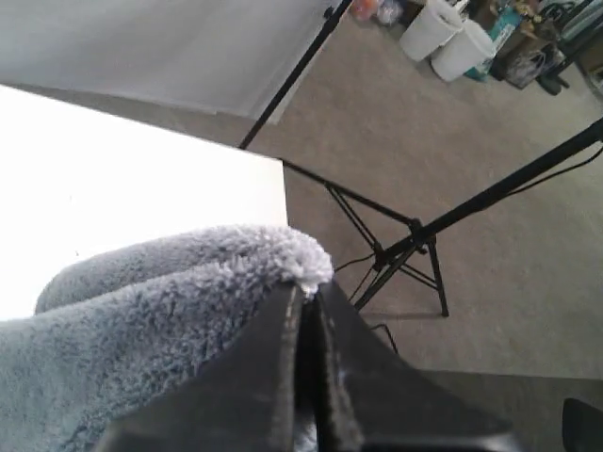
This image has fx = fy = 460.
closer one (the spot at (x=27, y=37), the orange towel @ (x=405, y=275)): Can't see any orange towel
range the spot at (x=409, y=380) to the spot at (x=499, y=16) (feet): 9.3
the grey towel @ (x=171, y=321) → the spot at (x=496, y=104) length (feet): 9.9
the spot at (x=119, y=347)/the spot at (x=401, y=137) farther from lens: spot at (x=401, y=137)
